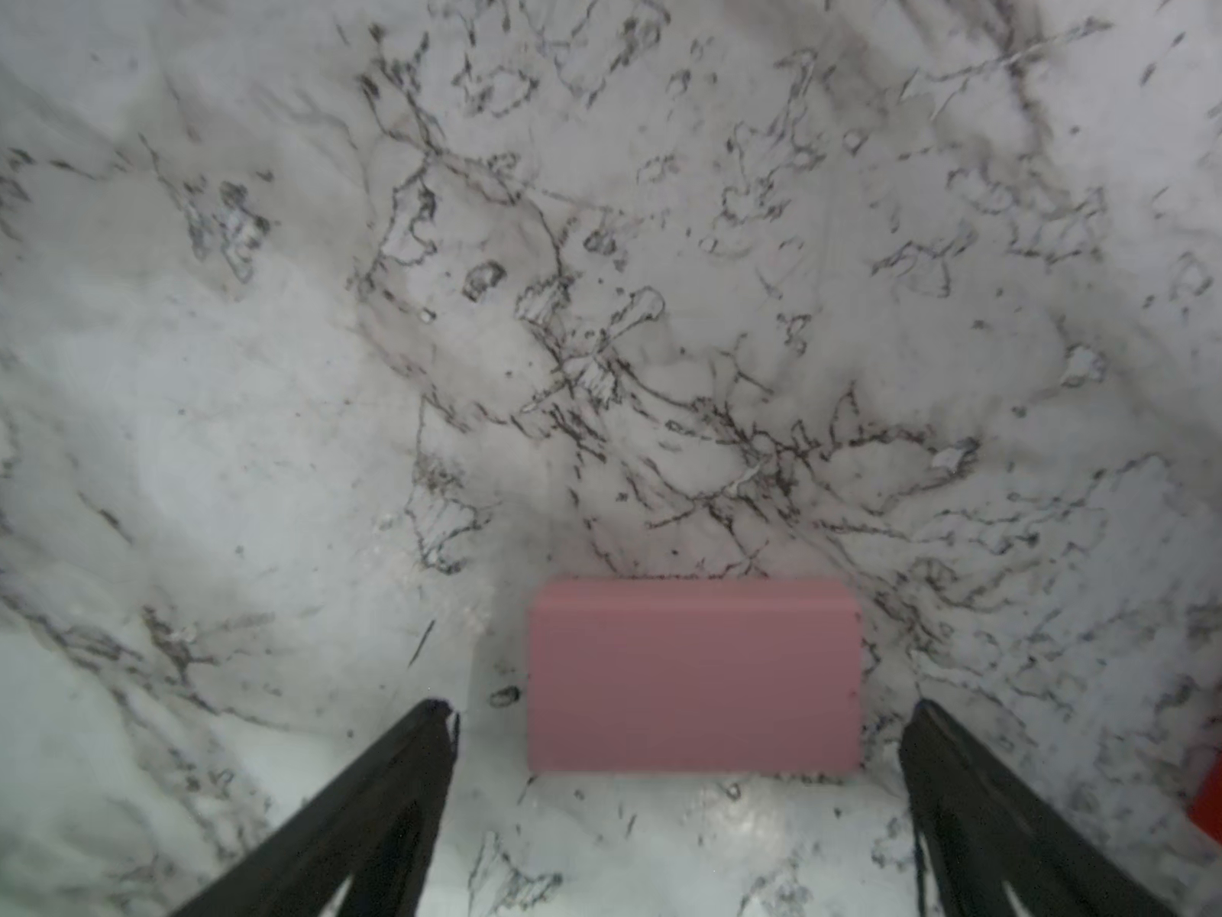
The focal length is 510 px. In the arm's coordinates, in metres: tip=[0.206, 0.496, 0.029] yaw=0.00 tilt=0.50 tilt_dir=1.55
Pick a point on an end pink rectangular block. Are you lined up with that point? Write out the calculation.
End pink rectangular block: at (681, 673)
Where the gripper would land: (686, 740)
Offset right in the picture ≈ -0.001 m
Offset up in the picture ≈ 0.013 m
Picture right, in the arm's axes = (cos(yaw), sin(yaw)) = (cos(0.00), sin(0.00)) = (1.000, 0.000)
Picture up, in the arm's axes = (-sin(yaw), cos(yaw)) = (0.000, 1.000)
Move = offset right × picture right + offset up × picture up = -0.001 × (1.000, 0.000) + 0.013 × (0.000, 1.000) = (-0.001, 0.013) m
Goal = tip + move = (0.206, 0.496) + (-0.001, 0.013) = (0.205, 0.509) m
Length of the move = √((-0.001)² + 0.013²) = 0.013 m
Lined up (within 0.02 m)? 0.013 < 0.02, so yes
